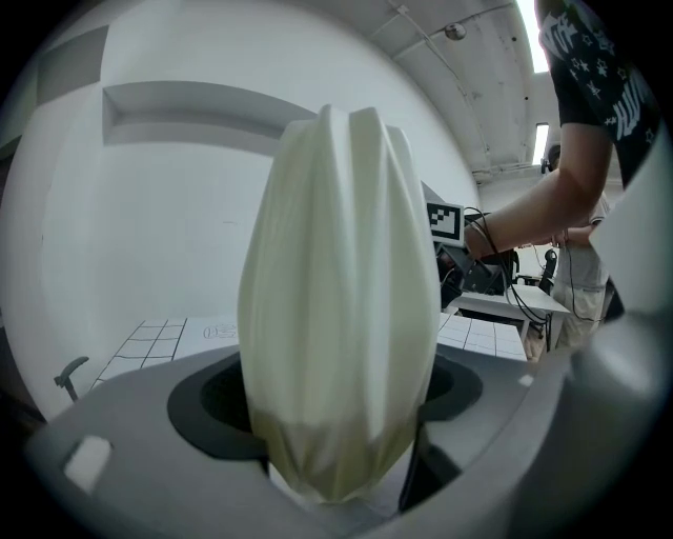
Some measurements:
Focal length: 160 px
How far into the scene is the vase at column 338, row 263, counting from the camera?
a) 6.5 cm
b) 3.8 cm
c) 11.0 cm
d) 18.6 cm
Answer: a
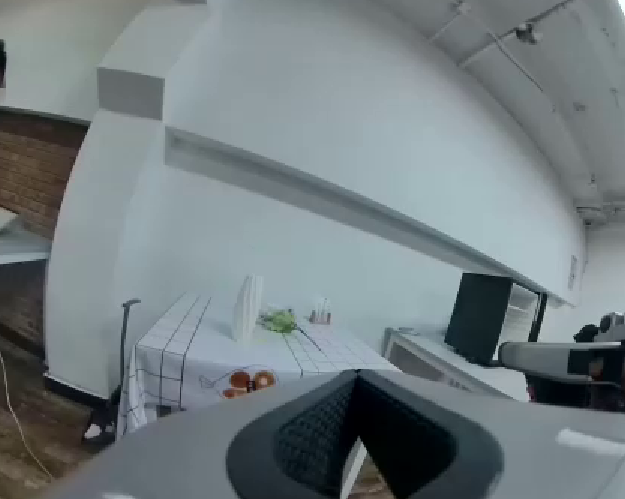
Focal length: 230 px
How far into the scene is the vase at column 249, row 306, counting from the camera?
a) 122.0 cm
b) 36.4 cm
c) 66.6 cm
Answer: c
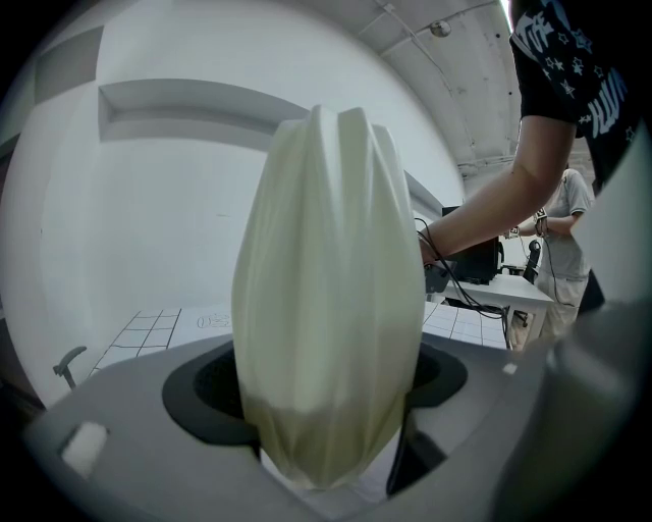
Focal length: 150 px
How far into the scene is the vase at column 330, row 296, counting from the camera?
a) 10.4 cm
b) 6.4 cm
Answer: b
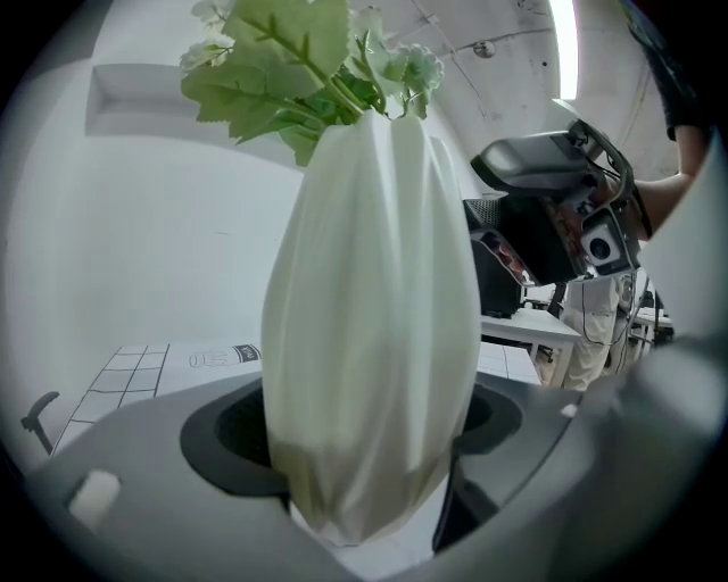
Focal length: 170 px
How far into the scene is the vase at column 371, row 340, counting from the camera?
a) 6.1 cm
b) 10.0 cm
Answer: a
